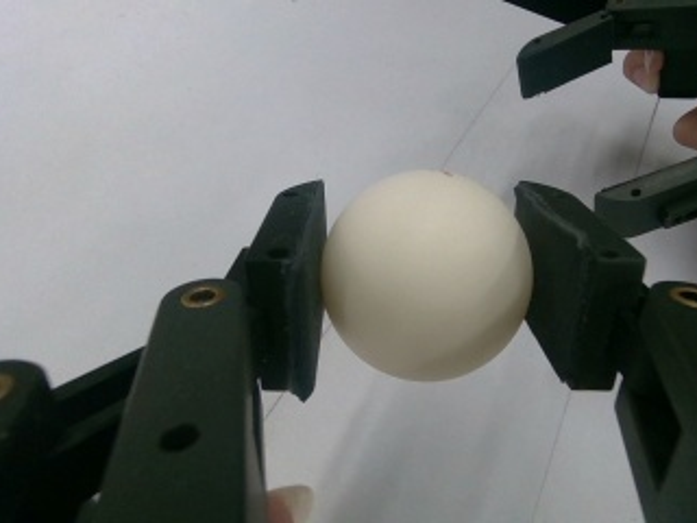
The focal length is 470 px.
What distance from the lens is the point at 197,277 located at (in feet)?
0.629

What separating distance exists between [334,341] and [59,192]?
0.134 meters

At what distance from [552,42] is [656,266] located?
115mm

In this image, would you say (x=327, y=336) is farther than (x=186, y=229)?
No

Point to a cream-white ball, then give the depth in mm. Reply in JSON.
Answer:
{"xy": [428, 275], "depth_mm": 69}

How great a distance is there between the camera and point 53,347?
0.171 metres

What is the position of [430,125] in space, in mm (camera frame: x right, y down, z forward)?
(46, -76, 260)

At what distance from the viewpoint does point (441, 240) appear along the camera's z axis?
0.228 feet

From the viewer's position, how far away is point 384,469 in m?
0.155

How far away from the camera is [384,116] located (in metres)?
0.260

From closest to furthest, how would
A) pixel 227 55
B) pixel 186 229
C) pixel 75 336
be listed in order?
1. pixel 75 336
2. pixel 186 229
3. pixel 227 55

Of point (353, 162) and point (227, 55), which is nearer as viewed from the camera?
point (353, 162)

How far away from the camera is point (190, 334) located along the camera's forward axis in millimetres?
67

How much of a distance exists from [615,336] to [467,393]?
112 millimetres

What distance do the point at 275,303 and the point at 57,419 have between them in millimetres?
32

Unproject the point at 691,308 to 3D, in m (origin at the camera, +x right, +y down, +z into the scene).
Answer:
(0.048, 0.007, 0.062)

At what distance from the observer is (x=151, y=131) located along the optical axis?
0.775 feet

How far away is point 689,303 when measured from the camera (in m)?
0.063
